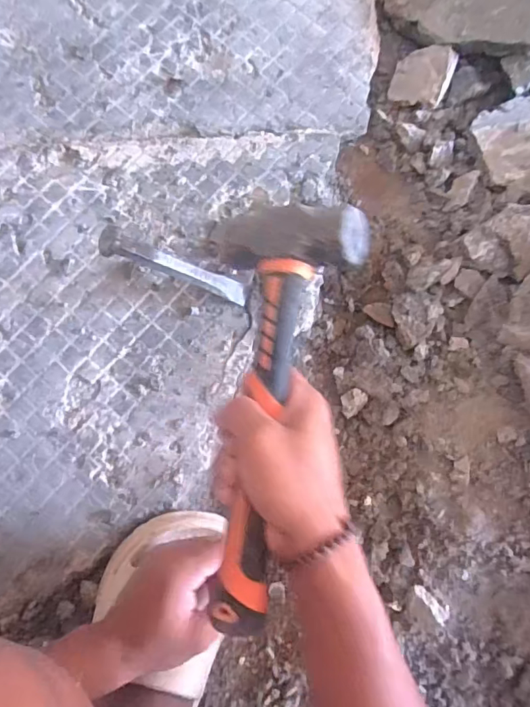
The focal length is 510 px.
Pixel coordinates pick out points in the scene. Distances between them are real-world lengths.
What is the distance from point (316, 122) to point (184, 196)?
168 millimetres

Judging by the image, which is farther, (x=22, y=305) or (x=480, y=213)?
(x=480, y=213)

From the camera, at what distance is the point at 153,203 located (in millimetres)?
531

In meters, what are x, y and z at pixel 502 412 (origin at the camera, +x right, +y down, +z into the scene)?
(0.253, 0.063, 0.540)

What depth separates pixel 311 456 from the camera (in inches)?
12.30

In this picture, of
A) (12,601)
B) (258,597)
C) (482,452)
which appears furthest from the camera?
(482,452)

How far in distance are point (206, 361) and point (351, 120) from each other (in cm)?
31.1

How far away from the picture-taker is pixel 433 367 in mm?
538

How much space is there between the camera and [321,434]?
0.327 meters

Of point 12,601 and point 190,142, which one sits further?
point 190,142

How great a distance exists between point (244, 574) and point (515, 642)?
1.125ft

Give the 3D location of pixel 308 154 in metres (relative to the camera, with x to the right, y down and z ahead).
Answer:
(0.047, -0.215, 0.548)

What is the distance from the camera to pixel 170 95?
1.810 feet

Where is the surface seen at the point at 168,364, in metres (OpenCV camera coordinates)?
(-0.096, 0.011, 0.505)

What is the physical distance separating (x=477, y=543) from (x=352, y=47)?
1.804ft

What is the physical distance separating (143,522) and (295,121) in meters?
0.447

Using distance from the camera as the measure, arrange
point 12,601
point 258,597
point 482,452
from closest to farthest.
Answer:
point 258,597 < point 12,601 < point 482,452

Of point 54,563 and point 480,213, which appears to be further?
point 480,213

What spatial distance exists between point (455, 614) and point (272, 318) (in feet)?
1.197

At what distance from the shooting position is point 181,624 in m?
0.379

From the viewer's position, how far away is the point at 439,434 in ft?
1.737

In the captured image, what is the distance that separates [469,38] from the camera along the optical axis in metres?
0.562

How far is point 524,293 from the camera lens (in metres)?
0.521
